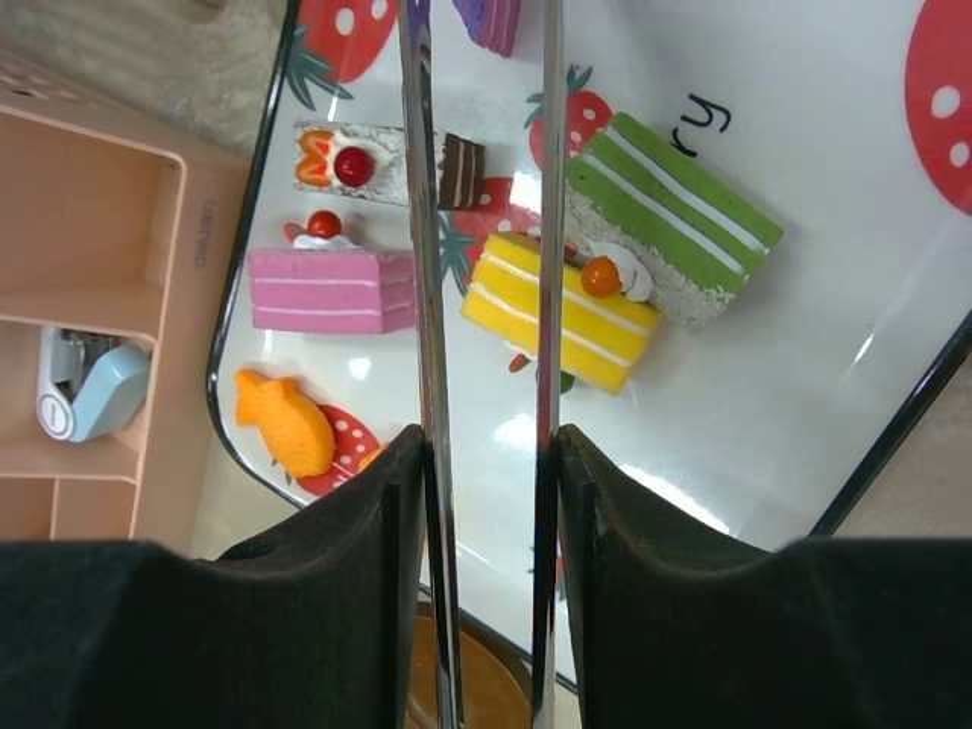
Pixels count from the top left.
- Give the depth of the yellow cake @ (x=609, y=330) relative to the camera. (Unit: m) No need to be exact. Answer in a sentence.
- The distance between the camera and the yellow cake @ (x=609, y=330) comes out to 0.20 metres.
- I'm aiming for the yellow cake @ (x=609, y=330): left or right from here? Answer in a sentence.
- The side of the gripper that the yellow cake @ (x=609, y=330) is on is the right.
- From the wrist camera view, is the green cake @ (x=640, y=196) on the gripper's left side?
- No.
- Does the long metal tweezers @ (x=441, y=524) lie left or right of the jaws? Answer in a sentence.
- To center on the long metal tweezers @ (x=441, y=524), the arm must translate left.
- How far is it, along the gripper's heading, from the fingertips to the green cake @ (x=640, y=196)? (Unit: m) No need to be exact. Answer in a sentence.
- The forward distance from the fingertips along the gripper's pointing direction to the green cake @ (x=640, y=196) is 0.07 metres.
